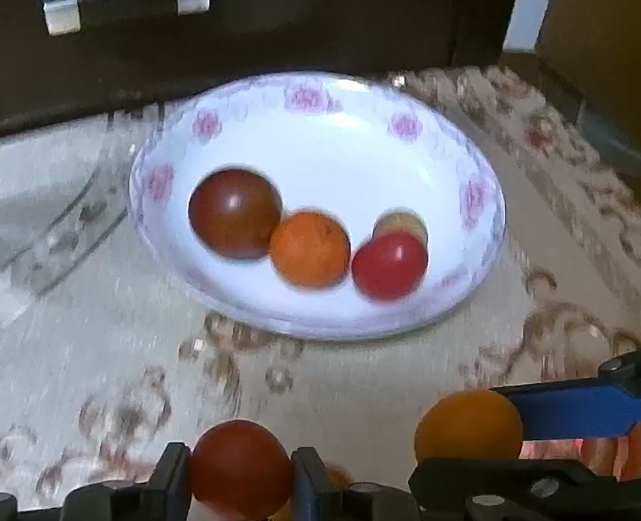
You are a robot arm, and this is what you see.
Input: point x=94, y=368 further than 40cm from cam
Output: No
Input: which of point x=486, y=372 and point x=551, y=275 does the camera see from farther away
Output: point x=551, y=275
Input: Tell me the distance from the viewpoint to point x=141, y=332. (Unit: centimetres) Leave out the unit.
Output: 23.7
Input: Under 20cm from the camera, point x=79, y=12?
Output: No
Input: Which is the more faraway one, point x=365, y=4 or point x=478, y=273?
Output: point x=365, y=4
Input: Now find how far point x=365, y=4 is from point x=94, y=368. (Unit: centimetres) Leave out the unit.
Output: 27.0
